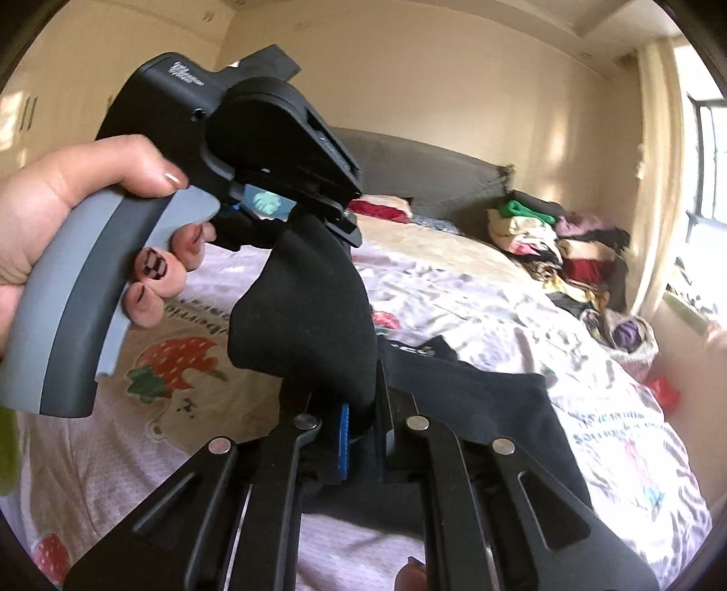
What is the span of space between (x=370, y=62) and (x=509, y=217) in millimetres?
1751

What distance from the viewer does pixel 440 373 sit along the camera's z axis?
290mm

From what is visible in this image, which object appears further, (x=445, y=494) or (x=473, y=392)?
(x=473, y=392)

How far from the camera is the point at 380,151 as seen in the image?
6.164 ft

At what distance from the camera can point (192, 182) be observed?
0.099 meters

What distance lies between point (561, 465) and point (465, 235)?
5.812 feet

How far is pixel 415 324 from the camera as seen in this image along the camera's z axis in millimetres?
435

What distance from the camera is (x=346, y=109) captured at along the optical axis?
1.936 m

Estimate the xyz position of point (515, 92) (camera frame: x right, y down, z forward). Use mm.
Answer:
(1320, -1764, 1623)

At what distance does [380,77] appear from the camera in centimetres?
179.4

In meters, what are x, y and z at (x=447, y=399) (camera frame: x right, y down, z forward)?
(0.086, 0.101, 0.257)

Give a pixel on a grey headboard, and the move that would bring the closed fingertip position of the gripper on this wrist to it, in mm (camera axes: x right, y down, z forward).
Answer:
[431, 172], offset (513, -956, 1720)

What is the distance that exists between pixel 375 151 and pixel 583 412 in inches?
80.89

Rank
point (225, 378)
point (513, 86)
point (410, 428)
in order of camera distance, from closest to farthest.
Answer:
point (410, 428) → point (225, 378) → point (513, 86)

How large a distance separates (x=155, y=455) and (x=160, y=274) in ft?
0.507

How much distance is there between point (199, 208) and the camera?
104mm

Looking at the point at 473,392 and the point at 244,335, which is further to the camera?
the point at 473,392

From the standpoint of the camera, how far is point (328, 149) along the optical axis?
115 millimetres
